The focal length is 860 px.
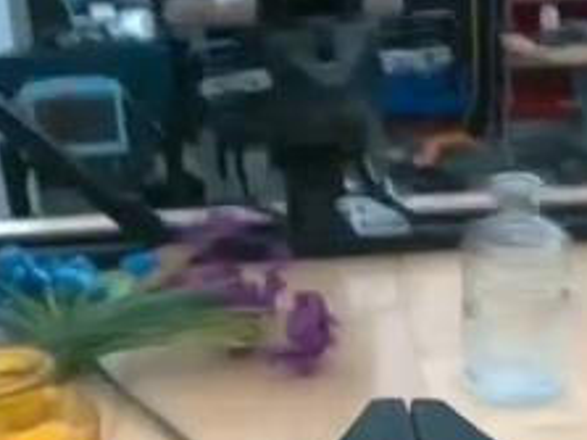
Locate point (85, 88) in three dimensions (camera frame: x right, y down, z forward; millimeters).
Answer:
(-622, -390, 2625)

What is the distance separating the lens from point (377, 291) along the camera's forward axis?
0.676 metres

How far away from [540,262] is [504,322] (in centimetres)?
4.1

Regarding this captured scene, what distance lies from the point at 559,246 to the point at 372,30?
192mm

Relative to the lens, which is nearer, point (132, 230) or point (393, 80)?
point (393, 80)

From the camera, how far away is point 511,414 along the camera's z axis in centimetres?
47.6

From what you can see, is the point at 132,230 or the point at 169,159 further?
the point at 169,159

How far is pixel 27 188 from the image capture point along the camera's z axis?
9.388ft

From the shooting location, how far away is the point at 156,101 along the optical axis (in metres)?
2.783

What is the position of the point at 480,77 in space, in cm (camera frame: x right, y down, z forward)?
(92.0, -69.0, 419.4)

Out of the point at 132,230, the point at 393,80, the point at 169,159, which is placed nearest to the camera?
the point at 393,80

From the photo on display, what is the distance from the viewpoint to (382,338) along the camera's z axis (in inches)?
23.12

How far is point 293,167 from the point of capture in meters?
0.743

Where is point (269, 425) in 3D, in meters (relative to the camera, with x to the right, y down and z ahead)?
(-0.013, 0.119, 0.486)

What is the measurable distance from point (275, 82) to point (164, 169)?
2.610 m

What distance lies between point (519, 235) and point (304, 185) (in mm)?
297

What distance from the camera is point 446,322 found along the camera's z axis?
0.609m

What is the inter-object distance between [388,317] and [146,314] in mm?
178

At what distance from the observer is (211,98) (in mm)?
590

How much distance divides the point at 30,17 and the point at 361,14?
171.88 inches

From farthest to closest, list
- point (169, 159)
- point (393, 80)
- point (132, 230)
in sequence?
point (169, 159) > point (132, 230) > point (393, 80)

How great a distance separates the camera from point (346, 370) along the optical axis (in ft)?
1.792

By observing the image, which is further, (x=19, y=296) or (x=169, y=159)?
(x=169, y=159)
